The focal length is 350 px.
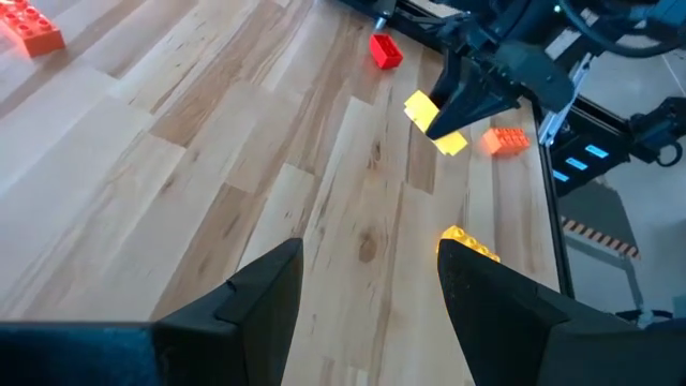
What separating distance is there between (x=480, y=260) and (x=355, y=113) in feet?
1.19

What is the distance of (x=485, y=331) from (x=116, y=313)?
0.834 feet

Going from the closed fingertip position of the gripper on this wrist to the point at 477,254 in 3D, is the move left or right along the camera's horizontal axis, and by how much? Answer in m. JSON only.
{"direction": "right", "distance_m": 0.025}

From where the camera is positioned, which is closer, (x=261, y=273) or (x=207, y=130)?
(x=261, y=273)

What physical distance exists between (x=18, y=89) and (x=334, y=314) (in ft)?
1.08

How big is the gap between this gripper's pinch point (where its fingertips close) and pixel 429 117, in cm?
21.6

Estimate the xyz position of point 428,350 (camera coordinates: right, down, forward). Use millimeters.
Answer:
(74, 138, 310)

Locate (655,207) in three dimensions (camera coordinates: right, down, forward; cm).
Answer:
(208.5, 7.5, 230.7)

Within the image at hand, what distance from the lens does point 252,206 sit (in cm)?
31.7

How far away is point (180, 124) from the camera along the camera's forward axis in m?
0.33

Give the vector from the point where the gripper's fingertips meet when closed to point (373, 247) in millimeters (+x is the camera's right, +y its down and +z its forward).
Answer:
(18, 31, 233)

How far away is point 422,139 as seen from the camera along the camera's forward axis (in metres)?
0.45

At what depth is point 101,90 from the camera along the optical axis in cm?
32.0

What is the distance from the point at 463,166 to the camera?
1.492 ft

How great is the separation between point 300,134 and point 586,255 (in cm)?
198.6

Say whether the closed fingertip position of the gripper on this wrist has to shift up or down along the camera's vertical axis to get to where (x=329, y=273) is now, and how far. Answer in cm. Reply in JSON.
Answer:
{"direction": "down", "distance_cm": 5.0}

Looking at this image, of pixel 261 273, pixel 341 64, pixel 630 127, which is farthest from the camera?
pixel 630 127

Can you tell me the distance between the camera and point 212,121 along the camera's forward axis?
0.35m

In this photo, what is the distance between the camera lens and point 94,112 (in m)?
0.31

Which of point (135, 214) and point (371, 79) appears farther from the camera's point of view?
point (371, 79)

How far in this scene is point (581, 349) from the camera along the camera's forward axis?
0.05 metres

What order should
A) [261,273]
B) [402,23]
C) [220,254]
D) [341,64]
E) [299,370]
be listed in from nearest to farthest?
1. [261,273]
2. [299,370]
3. [220,254]
4. [341,64]
5. [402,23]

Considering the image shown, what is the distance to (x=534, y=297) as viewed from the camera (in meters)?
0.07

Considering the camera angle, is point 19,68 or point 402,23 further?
point 402,23

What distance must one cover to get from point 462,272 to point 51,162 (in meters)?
0.32

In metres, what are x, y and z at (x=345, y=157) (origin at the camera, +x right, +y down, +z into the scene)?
(0.001, -0.044, 0.389)

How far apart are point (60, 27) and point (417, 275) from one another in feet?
1.41
